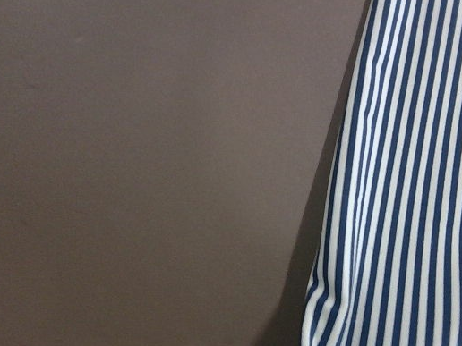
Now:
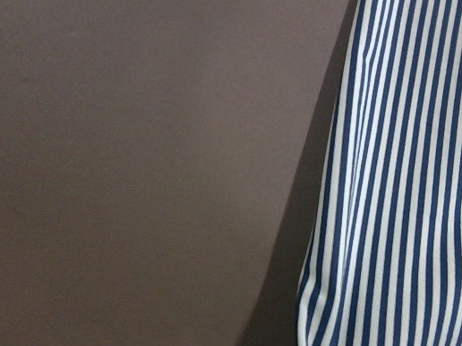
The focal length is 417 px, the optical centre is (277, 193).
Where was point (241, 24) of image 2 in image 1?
[253, 26]
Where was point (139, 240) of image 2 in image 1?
[149, 250]
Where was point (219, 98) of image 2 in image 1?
[231, 103]
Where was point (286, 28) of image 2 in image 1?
[300, 29]
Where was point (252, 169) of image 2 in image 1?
[266, 176]
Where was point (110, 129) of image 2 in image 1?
[119, 135]
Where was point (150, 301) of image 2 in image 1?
[161, 315]
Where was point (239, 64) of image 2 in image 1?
[251, 68]
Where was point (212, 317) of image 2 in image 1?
[226, 331]
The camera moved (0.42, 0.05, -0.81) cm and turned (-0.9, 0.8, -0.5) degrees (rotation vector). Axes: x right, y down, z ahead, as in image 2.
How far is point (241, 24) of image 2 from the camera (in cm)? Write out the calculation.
In image 1: (253, 26)
Lens distortion: small
Without the rotation = (253, 26) rotated by (0.9, -0.8, 0.5) degrees = (248, 18)
Disparity in x = 248 - 241 = 7 px, too small to triangulate
Estimated depth ≈ 21.6 cm
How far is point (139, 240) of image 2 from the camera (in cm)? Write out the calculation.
In image 1: (149, 250)
Lens distortion: small
Without the rotation = (149, 250) rotated by (0.9, -0.8, 0.5) degrees = (142, 242)
Disparity in x = 142 - 139 = 3 px, too small to triangulate
Estimated depth ≈ 19.9 cm
